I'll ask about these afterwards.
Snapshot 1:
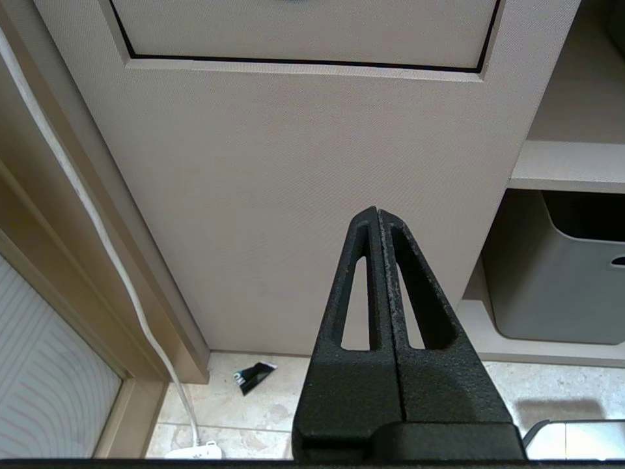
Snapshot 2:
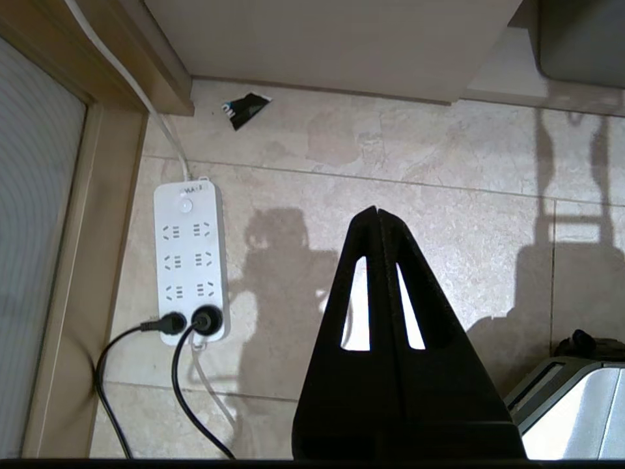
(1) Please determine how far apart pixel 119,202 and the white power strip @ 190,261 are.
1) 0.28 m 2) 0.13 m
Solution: 2)
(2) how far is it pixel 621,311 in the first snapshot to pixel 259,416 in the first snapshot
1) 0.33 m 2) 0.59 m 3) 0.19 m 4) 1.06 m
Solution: 2)
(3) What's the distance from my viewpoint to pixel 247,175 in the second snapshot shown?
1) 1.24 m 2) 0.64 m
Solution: 2)
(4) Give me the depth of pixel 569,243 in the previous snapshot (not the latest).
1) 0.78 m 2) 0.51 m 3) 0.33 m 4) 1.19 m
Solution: 2)
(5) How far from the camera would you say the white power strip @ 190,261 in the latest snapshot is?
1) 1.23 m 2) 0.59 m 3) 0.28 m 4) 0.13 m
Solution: 2)
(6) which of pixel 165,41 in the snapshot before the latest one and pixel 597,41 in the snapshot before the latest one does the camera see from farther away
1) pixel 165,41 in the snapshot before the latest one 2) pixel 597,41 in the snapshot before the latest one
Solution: 2)
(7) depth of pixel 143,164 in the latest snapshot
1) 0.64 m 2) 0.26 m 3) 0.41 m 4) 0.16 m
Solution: 1)
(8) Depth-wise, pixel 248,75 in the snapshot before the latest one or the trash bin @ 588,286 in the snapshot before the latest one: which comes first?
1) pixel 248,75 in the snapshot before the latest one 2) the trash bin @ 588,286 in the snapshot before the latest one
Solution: 1)
